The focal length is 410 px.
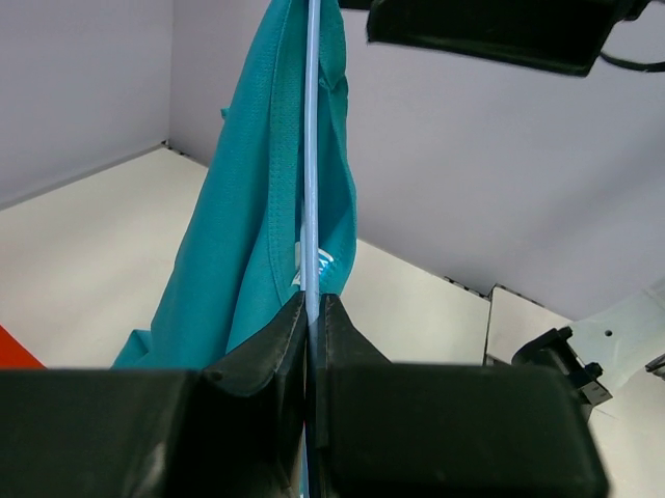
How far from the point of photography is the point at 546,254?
68.0 centimetres

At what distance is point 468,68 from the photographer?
591 mm

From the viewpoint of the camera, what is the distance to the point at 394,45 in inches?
5.47

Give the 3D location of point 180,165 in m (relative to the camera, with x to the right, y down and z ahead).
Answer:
(-0.287, -0.174, 0.784)

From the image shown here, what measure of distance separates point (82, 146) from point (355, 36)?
19.28 inches

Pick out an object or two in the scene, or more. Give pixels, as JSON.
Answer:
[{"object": "hanger", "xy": [310, 156]}]

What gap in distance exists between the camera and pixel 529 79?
0.568m

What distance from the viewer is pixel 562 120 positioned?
57.7 cm

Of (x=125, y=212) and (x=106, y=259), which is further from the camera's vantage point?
(x=125, y=212)

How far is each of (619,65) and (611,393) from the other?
414mm

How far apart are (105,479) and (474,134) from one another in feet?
2.236

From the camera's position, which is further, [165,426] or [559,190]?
[559,190]

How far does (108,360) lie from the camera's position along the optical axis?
43.5 centimetres

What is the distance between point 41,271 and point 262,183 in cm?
45.2

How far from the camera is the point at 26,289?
0.476 meters

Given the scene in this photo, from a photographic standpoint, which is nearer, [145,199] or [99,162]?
[145,199]

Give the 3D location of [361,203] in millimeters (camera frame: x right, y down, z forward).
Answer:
(61, -96, 764)

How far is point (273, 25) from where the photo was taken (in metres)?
0.181
